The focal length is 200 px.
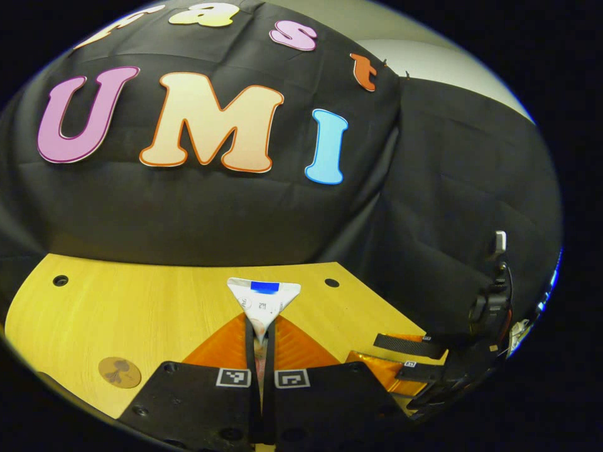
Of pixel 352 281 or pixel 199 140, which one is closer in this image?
pixel 199 140

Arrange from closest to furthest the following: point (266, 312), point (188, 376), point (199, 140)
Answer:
point (188, 376), point (266, 312), point (199, 140)

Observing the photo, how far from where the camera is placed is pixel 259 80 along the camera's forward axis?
16.31 inches

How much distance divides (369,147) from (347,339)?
0.73 meters

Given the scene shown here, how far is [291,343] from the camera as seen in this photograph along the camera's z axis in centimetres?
9.5

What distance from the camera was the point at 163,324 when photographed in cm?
29.9

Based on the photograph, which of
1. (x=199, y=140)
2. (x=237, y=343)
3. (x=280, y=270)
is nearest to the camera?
(x=237, y=343)

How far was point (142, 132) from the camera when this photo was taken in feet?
1.02

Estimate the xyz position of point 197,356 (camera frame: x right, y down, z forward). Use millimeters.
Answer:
(-46, 73, 68)

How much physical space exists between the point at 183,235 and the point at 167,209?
9.9 centimetres

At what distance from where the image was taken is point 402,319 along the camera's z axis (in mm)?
525

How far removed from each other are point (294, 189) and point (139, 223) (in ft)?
1.53

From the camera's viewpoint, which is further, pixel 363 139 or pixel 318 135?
pixel 363 139

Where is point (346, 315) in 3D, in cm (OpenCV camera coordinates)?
(13.6, 27.8, 50.3)

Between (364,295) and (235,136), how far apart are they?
0.67 m

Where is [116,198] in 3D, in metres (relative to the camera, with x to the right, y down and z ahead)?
(-0.449, -0.084, 0.336)

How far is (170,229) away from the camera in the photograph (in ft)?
1.51

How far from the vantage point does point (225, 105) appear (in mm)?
399

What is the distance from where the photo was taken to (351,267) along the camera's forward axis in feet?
2.91

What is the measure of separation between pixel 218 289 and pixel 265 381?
0.48 m

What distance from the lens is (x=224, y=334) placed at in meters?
0.09

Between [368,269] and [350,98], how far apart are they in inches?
31.83

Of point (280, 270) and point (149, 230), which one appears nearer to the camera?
point (149, 230)
